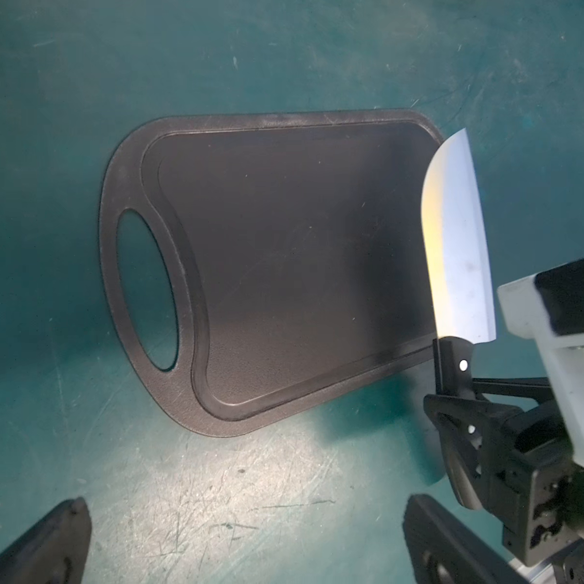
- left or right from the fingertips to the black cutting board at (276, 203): right
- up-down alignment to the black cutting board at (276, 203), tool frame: up 4.4cm
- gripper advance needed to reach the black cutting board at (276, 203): 18.1cm
